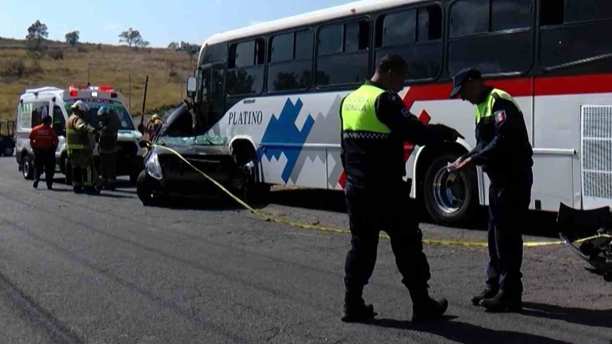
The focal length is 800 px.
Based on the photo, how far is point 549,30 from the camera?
9.09m

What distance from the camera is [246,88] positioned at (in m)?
14.8

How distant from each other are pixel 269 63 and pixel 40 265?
6834 millimetres

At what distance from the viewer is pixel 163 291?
6.99 metres

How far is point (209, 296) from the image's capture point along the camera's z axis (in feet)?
22.3

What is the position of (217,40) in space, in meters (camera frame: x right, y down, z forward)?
(-1.74, -2.58, 15.78)

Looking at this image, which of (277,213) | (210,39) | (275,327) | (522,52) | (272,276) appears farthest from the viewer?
(210,39)

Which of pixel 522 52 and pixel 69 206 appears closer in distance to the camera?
pixel 522 52

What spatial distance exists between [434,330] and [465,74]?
193 centimetres

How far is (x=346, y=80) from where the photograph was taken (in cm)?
1218

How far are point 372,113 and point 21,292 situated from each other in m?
3.52

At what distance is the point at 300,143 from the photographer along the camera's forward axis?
13.1 meters

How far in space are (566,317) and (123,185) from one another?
48.9 ft

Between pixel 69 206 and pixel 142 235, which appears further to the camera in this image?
pixel 69 206

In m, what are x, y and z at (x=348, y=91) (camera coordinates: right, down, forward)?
(0.65, -1.22, 12.12)

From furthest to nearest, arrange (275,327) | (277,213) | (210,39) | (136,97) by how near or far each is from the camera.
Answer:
1. (136,97)
2. (210,39)
3. (277,213)
4. (275,327)

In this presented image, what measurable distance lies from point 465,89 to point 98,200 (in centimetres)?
1029

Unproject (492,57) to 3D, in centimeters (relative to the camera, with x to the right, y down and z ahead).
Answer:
(230, -141, 980)

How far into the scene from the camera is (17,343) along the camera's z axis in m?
5.43

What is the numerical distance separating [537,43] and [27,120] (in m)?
16.0

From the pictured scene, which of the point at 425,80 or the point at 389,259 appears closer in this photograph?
the point at 389,259

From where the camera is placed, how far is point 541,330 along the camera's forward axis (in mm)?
5484

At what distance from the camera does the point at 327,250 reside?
9.17 metres
